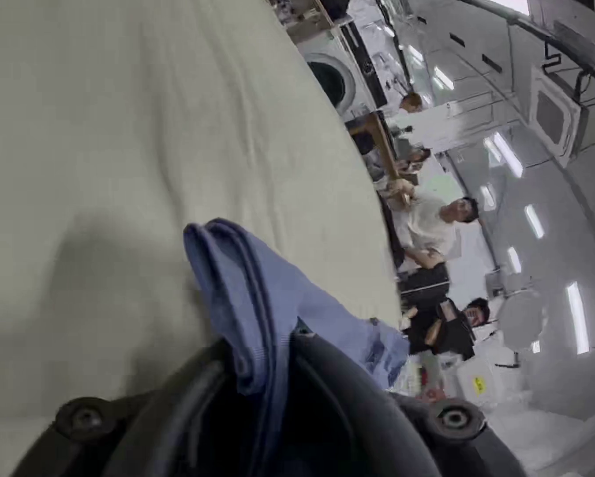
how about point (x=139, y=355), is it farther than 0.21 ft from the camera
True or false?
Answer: True
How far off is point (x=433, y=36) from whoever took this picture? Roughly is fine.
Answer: 17 ft
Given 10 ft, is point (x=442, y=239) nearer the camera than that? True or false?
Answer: True
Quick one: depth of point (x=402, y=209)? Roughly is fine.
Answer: 6 ft
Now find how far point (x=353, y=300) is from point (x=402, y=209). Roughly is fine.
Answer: 6 ft
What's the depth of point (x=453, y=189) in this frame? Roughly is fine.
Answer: 16 ft
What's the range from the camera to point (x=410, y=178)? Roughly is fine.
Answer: 8 ft
